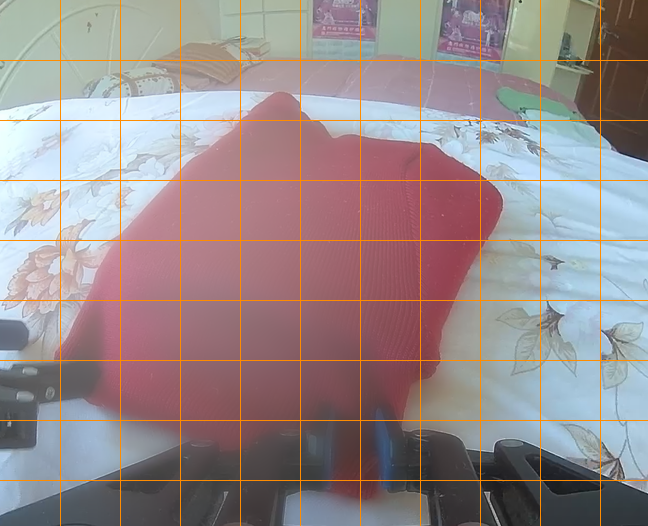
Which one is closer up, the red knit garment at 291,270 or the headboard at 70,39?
The closer one is the red knit garment.
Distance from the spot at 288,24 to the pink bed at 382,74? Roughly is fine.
Around 114 cm, point to point.
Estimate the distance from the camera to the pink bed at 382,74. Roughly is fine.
Its depth is about 142 cm.
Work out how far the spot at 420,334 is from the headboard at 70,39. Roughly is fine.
Approximately 163 cm.
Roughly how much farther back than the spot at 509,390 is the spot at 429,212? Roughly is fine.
4 cm behind.
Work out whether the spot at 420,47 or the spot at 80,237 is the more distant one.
the spot at 420,47
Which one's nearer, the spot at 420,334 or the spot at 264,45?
The spot at 420,334 is closer to the camera.
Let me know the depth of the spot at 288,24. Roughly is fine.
Roughly 215 cm.
